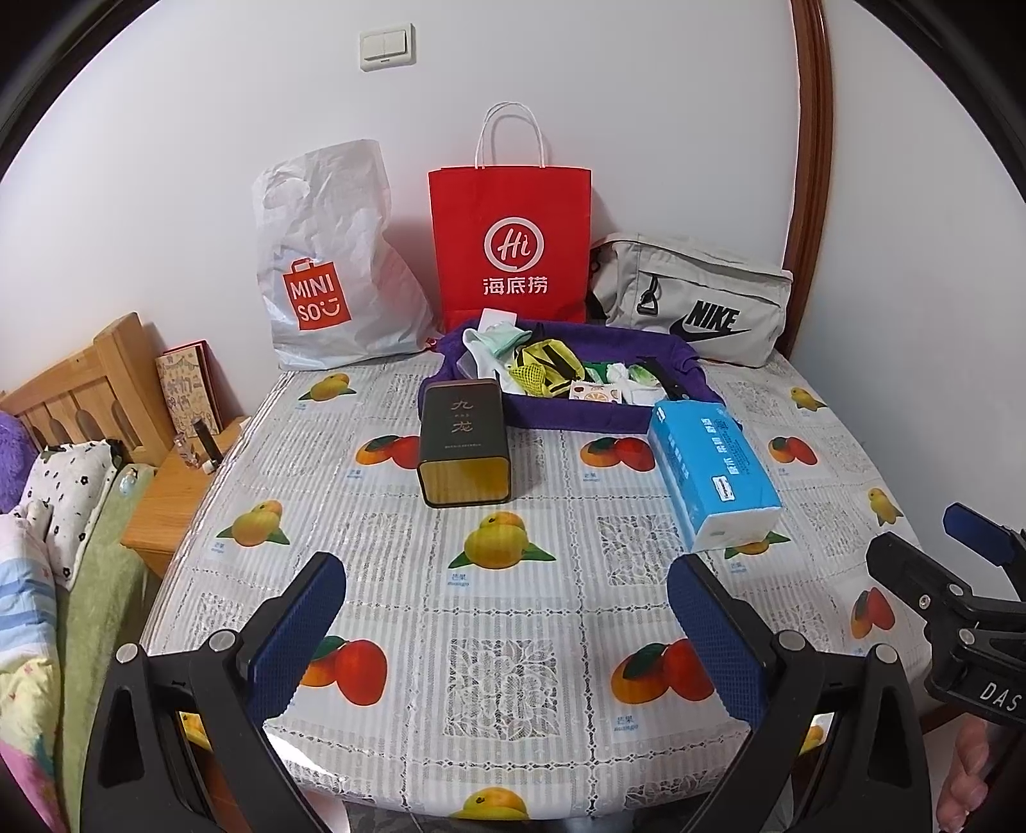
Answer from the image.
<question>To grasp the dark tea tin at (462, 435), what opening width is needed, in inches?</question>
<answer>3.0 in</answer>
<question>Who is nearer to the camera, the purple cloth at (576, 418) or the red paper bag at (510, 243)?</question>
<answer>the purple cloth</answer>
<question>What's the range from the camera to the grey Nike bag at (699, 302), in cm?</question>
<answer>52.3 cm</answer>
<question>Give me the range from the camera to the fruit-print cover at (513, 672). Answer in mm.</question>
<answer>249 mm</answer>
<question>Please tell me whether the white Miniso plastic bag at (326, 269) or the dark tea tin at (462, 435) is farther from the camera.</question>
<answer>the white Miniso plastic bag</answer>
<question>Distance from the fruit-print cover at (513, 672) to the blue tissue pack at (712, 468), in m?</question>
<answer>0.239 m</answer>
